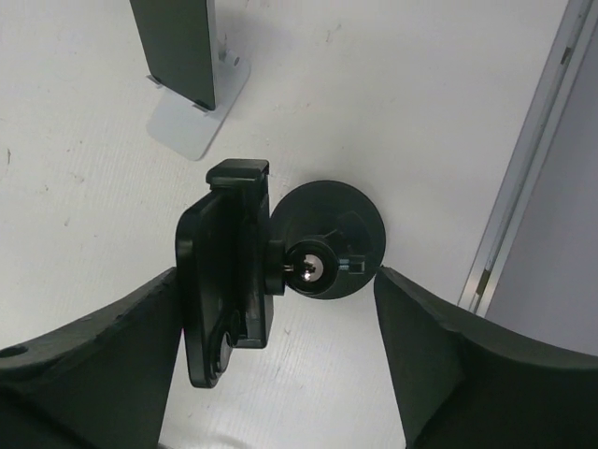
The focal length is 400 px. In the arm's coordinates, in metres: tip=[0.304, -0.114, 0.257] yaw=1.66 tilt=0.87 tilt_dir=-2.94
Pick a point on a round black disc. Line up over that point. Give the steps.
Round black disc: pixel (324, 203)
Going straight down, the gripper lands at: (291, 267)
Error right in the image ≈ 0.008 m
Error up in the image ≈ 0.036 m
Image right, in the arm's axes = (cos(yaw), sin(yaw)) = (cos(1.66), sin(1.66)) = (-0.089, 0.996)
Image up, in the arm's axes = (-sin(yaw), cos(yaw)) = (-0.996, -0.089)
Move = error right × image right + error up × image up = 0.008 × (-0.089, 0.996) + 0.036 × (-0.996, -0.089) = (-0.037, 0.005) m
Goal = tip + move = (0.304, -0.114) + (-0.037, 0.005) = (0.267, -0.109) m
Distance to move = √((-0.037)² + 0.005²) = 0.037 m
Already lined up (within 0.02 m)? 0.037 ≥ 0.02, so no
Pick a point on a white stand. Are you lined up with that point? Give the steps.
White stand: pixel (184, 125)
Going straight down, the gripper lands at: (291, 267)
Error right in the image ≈ -0.129 m
Error up in the image ≈ 0.114 m
Image right, in the arm's axes = (cos(yaw), sin(yaw)) = (cos(1.66), sin(1.66)) = (-0.089, 0.996)
Image up, in the arm's axes = (-sin(yaw), cos(yaw)) = (-0.996, -0.089)
Move = error right × image right + error up × image up = -0.129 × (-0.089, 0.996) + 0.114 × (-0.996, -0.089) = (-0.102, -0.139) m
Goal = tip + move = (0.304, -0.114) + (-0.102, -0.139) = (0.202, -0.253) m
Distance to move = √((-0.102)² + (-0.139)²) = 0.172 m
Lined up (within 0.02 m)? 0.172 ≥ 0.02, so no
